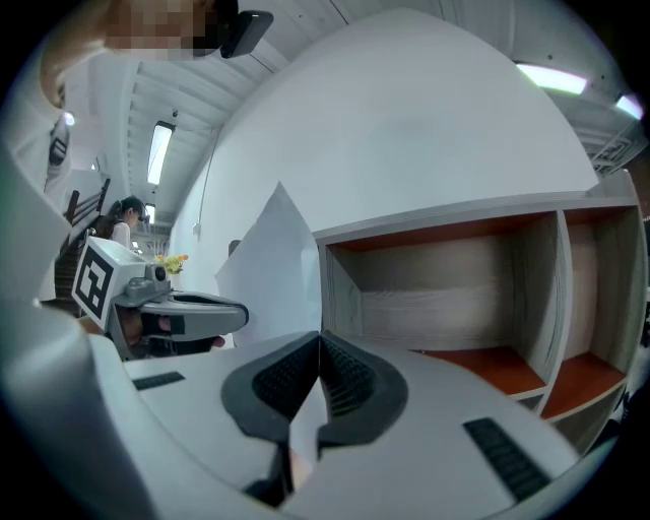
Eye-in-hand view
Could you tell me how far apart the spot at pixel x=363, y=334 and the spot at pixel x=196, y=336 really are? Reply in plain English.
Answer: Estimated: 297 millimeters.
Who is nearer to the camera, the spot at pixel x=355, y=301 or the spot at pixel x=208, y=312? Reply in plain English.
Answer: The spot at pixel x=208, y=312 is the nearer one.
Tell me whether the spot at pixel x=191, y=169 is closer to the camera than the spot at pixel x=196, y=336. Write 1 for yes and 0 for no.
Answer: 0
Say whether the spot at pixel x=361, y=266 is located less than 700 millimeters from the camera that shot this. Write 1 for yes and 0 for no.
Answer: 1
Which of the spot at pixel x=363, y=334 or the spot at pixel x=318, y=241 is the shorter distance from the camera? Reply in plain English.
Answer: The spot at pixel x=318, y=241.
